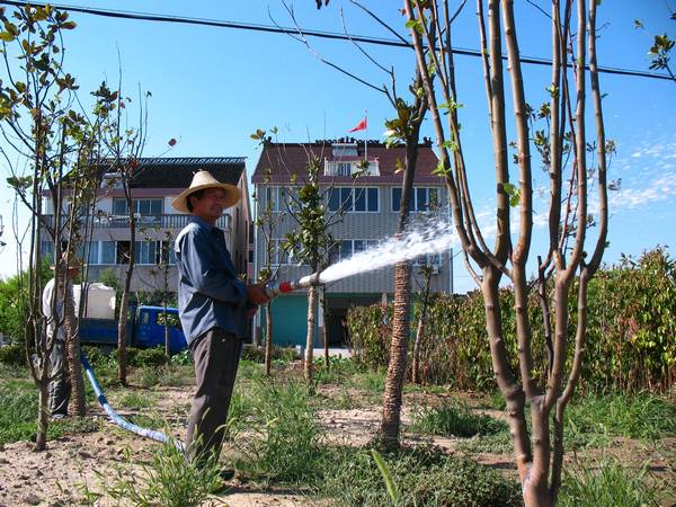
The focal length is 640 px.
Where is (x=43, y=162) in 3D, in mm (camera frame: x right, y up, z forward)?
(-2428, 747, 5281)

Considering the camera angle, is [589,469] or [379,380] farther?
[379,380]

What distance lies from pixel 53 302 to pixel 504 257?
434 cm

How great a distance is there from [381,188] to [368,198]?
0.86m

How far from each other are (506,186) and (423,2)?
1.34m

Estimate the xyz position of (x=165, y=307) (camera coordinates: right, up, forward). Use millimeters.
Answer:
(-4584, -1418, 16984)

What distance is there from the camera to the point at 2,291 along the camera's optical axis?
24.9 metres

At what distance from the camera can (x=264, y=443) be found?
13.7 feet

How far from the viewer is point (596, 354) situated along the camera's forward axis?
7586 mm

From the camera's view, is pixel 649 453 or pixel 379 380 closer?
pixel 649 453

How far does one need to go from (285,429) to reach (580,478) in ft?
6.05

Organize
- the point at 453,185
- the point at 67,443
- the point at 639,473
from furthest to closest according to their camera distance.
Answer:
the point at 67,443
the point at 639,473
the point at 453,185

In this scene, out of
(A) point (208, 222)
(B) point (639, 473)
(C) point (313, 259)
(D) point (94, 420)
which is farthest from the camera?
(C) point (313, 259)

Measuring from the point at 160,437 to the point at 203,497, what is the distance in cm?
159

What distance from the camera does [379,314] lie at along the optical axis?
44.4ft

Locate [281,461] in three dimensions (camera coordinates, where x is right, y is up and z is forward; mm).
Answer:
(-359, -1313, 4047)

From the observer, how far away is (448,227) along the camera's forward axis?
485 cm

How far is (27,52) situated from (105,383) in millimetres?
5946

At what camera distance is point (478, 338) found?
9453mm

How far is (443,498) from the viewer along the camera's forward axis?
320cm

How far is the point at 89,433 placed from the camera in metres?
5.55

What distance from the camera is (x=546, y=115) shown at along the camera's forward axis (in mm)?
4781
